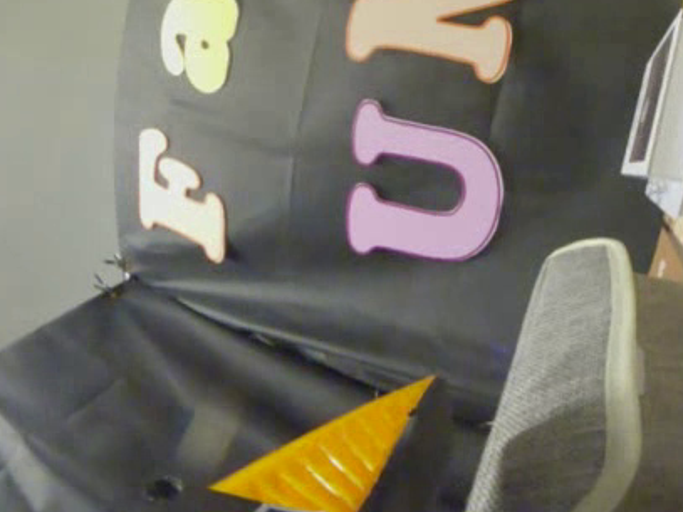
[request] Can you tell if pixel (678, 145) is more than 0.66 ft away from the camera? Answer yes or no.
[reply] Yes
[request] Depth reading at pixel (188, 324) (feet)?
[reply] About 4.9 ft.
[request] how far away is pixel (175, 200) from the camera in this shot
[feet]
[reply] 4.6 ft.
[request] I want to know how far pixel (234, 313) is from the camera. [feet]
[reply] Pixel (234, 313) sits about 4.7 ft away.
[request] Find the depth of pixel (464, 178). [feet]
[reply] I'd say 3.3 ft.
